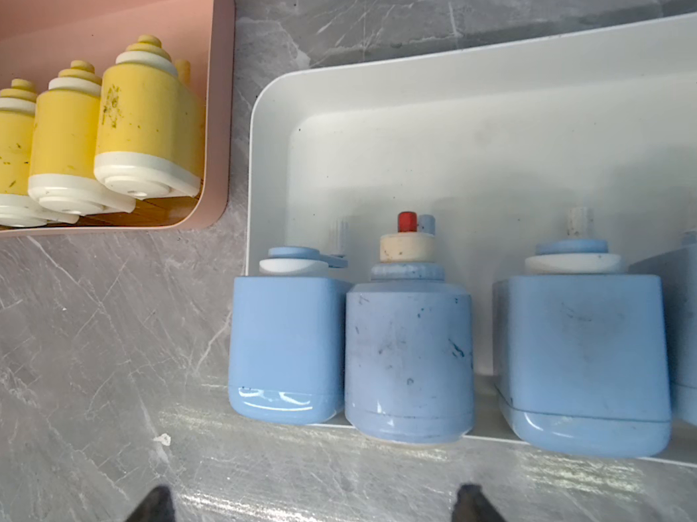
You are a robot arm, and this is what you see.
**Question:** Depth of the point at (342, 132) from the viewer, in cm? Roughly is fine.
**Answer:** roughly 29 cm

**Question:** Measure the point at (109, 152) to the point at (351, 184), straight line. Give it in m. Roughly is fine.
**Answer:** roughly 0.14 m

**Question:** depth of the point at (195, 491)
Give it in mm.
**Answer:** roughly 293 mm

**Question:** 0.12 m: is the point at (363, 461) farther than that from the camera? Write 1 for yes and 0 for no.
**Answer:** 1

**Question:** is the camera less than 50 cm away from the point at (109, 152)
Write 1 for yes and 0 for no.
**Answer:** 1

